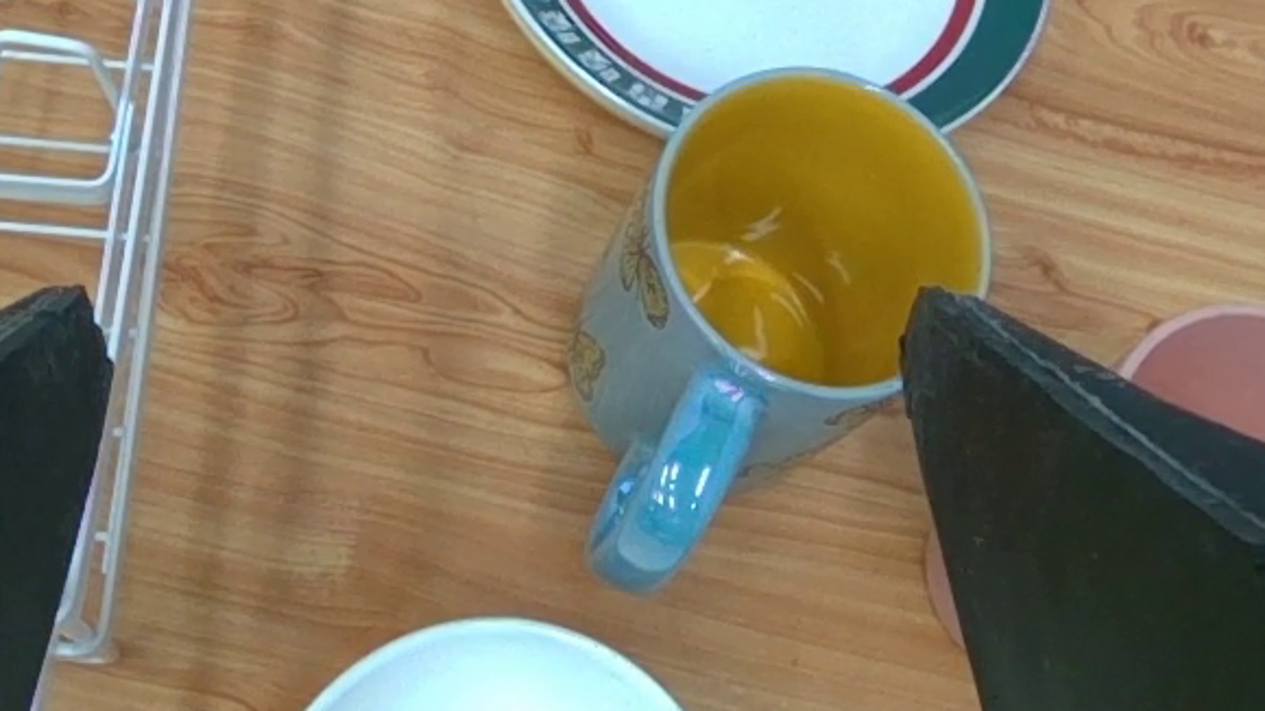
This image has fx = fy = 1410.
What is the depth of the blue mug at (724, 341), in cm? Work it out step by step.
Physical span ~ 13.5 cm
Edges: (608, 489), (910, 107)
Span in pixels = sqrt((910 - 608)**2 + (489 - 107)**2) = 487 px
Depth = focal length * physical span / span in pixels = 1410 * 13.5 / 487 = 39.1 cm
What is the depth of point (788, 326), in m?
0.437
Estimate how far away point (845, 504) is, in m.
0.428
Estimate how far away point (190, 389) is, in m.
0.413
